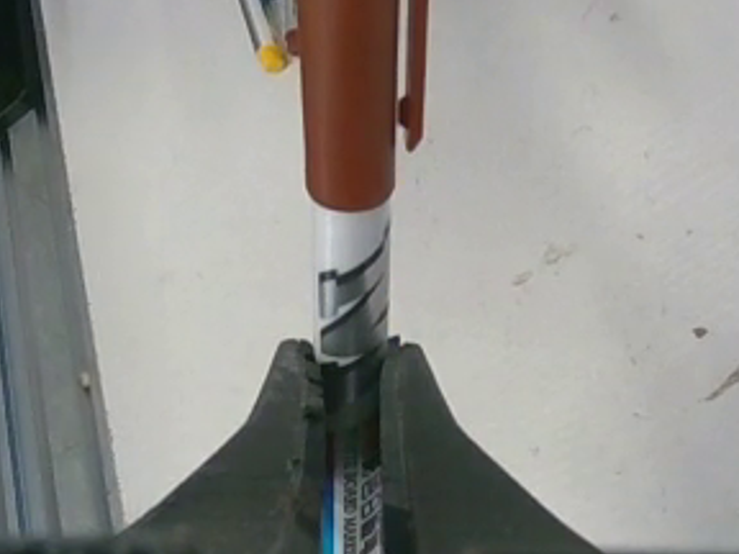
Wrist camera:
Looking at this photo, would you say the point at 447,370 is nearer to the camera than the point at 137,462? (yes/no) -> Yes.
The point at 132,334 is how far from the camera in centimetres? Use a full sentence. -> The distance from the camera to the point at 132,334 comes out to 41.9 centimeters.
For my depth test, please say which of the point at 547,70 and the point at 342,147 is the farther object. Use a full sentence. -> Comparing the point at 547,70 with the point at 342,147, the object at greater depth is the point at 547,70.
